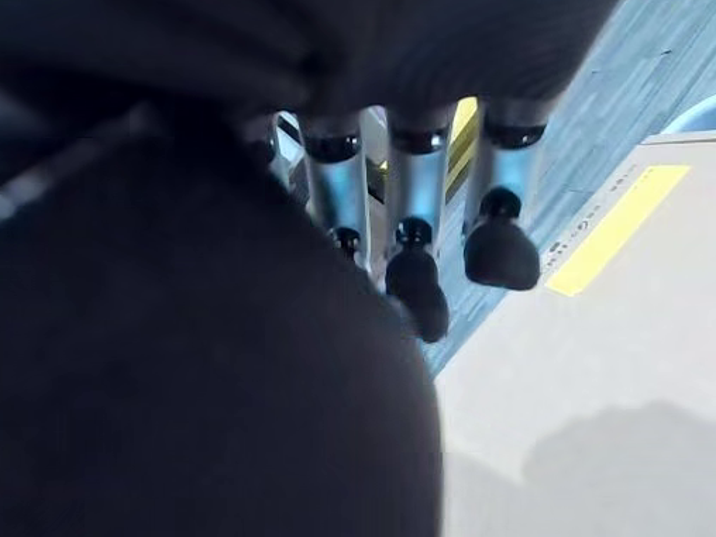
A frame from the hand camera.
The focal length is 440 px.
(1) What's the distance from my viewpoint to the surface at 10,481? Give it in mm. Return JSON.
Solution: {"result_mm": 38}
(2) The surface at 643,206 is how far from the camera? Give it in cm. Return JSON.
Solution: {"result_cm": 34.4}
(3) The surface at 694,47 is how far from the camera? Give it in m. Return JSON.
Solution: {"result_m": 1.264}
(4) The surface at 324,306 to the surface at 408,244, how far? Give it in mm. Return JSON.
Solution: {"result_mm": 68}
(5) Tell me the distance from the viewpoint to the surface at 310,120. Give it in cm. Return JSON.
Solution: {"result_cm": 10.2}
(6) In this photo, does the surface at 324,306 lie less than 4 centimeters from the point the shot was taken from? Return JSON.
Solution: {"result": false}
